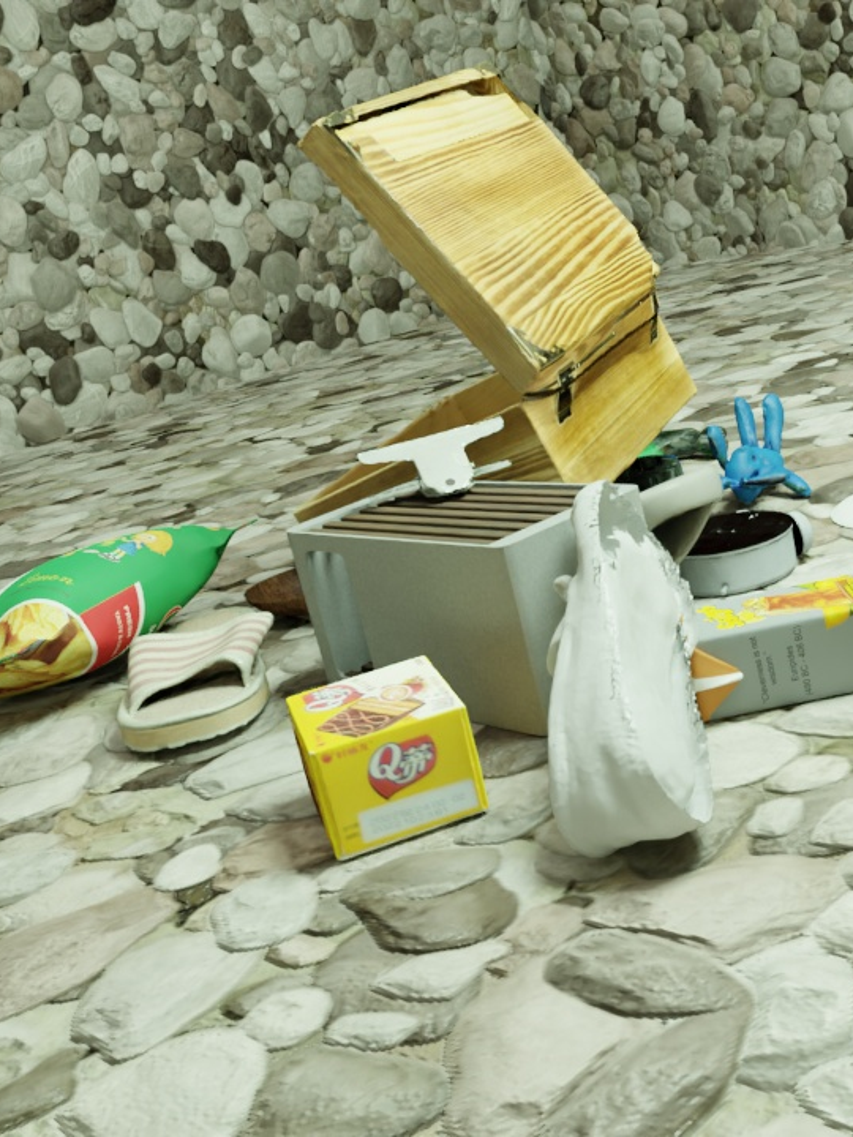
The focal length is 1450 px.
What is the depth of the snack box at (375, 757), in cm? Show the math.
Opposite edges: (307, 782), (472, 729)
Actual size ≈ 9.3 cm
Size in the image = √((472 − 307)² + (782 − 729)²) = 173 px
Depth = focal length × actual size ÷ size in the image = 1450 × 9.3 ÷ 173 = 77.9 cm
